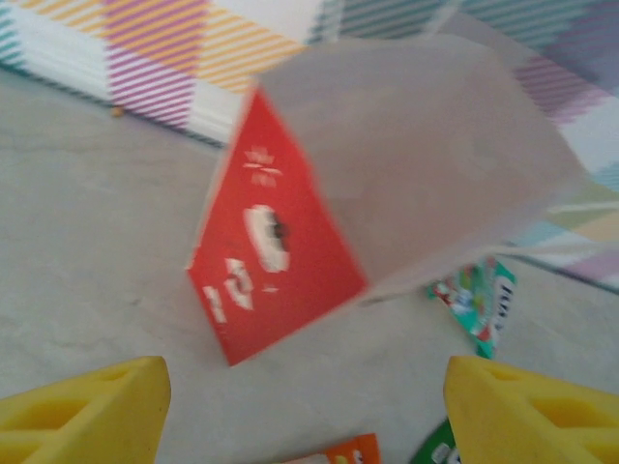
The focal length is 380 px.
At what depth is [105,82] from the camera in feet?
1.352

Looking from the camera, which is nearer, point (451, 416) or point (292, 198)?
point (451, 416)

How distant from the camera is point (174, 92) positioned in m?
0.411

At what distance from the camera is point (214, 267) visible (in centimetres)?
30.7

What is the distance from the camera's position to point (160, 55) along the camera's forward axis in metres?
0.371

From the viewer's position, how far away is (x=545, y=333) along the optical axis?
54.5cm

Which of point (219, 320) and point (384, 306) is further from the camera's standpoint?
point (384, 306)

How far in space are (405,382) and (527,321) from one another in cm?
23.5

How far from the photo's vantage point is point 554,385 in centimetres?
7.2

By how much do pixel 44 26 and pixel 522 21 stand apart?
0.426m

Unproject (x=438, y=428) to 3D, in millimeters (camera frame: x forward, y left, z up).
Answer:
(423, -151, -220)

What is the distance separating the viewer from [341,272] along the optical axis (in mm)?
161

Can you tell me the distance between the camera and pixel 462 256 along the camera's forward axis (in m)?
0.186

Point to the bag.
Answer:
(387, 174)

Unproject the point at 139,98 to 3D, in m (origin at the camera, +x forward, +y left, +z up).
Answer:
(0.425, 0.185, 0.152)

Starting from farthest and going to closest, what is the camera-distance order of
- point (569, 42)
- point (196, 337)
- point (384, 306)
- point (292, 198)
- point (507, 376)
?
1. point (384, 306)
2. point (196, 337)
3. point (569, 42)
4. point (292, 198)
5. point (507, 376)

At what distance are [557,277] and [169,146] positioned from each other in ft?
1.996
